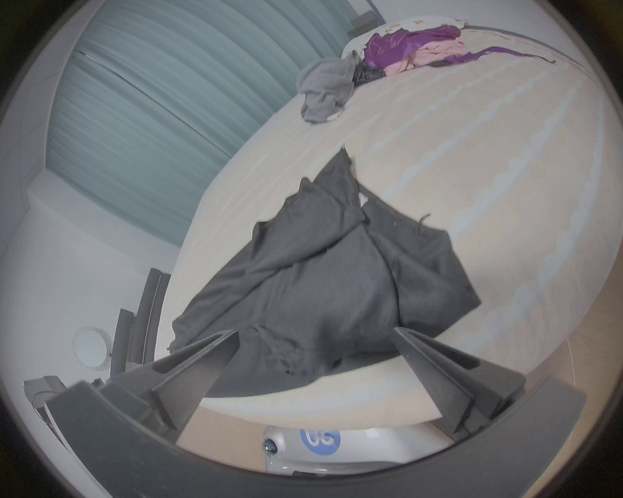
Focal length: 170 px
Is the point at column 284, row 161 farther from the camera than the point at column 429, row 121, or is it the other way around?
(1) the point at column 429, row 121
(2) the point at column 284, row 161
(2)
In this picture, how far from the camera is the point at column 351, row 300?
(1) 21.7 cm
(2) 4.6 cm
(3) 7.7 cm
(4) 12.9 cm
(4)
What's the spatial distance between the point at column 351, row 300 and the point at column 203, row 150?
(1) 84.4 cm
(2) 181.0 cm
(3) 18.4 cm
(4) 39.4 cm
(2)
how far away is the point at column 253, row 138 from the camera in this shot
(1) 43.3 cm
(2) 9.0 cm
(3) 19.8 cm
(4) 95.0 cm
(4)
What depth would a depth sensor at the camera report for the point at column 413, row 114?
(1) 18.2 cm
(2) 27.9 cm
(1)
